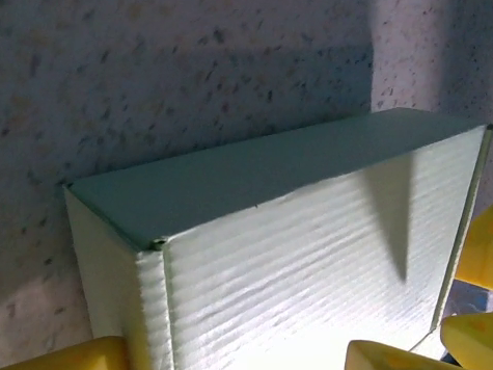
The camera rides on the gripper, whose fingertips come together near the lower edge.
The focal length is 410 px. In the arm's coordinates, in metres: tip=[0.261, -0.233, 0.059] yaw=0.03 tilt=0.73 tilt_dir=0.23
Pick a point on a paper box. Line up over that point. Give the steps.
Paper box: pixel (293, 275)
Where the gripper would land: (228, 355)
Gap right in the image ≈ 0.019 m
Gap up in the image ≈ 0.014 m
Image right, in the arm's axes = (cos(yaw), sin(yaw)) = (cos(0.03), sin(0.03)) = (1.000, 0.030)
Image up, in the arm's axes = (-sin(yaw), cos(yaw)) = (-0.030, 1.000)
Move = gap right · image right + gap up · image up = 0.019 · (1.000, 0.030) + 0.014 · (-0.030, 1.000) = (0.019, 0.015) m
Goal = tip + move = (0.261, -0.233) + (0.019, 0.015) = (0.280, -0.218) m
Distance to move = √(0.019² + 0.015²) = 0.024 m
Lined up before the move (within 0.02 m)? 0.024 ≥ 0.02, so no
